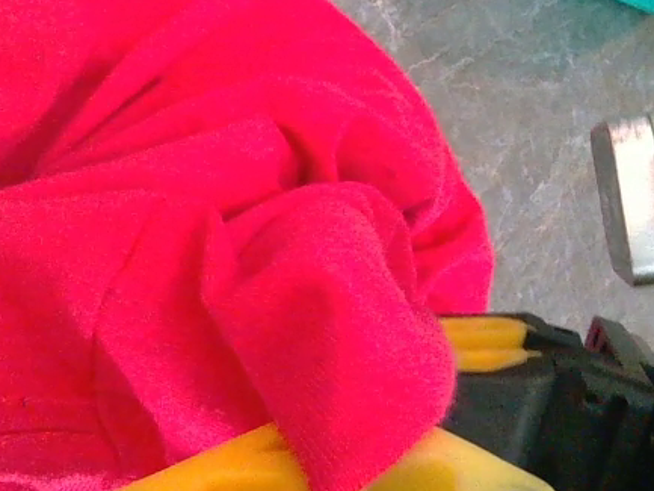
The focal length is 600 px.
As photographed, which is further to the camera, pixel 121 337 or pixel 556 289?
pixel 556 289

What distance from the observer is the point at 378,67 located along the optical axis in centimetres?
24.6

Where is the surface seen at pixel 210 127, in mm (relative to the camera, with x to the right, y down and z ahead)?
(-37, -38, 187)

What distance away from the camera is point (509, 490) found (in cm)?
6.6

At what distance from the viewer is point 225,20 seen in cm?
20.4

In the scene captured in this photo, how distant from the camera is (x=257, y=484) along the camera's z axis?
7.3 cm

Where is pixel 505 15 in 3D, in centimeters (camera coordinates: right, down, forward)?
(11.2, -14.4, 36.5)

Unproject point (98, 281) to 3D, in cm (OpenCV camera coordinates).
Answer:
(-6.0, 0.9, 15.5)

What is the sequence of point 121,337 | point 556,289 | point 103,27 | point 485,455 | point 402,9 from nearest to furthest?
point 485,455 → point 121,337 → point 103,27 → point 402,9 → point 556,289

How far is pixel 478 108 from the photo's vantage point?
13.62 inches

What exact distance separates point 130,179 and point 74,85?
38 millimetres

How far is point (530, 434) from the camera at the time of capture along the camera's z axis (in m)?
0.135

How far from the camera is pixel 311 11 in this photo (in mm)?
227

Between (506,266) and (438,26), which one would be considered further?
(506,266)

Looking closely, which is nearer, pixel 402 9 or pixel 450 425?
pixel 450 425

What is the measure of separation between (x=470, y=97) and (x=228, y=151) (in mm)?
206

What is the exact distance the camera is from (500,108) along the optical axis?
361 millimetres

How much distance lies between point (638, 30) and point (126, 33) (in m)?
0.459

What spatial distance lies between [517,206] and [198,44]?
24.2 centimetres

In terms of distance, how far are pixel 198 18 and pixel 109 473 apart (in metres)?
0.142

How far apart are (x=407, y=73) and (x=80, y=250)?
20.7 cm

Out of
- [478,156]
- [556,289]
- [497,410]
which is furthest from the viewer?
[556,289]

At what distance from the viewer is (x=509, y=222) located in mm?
367
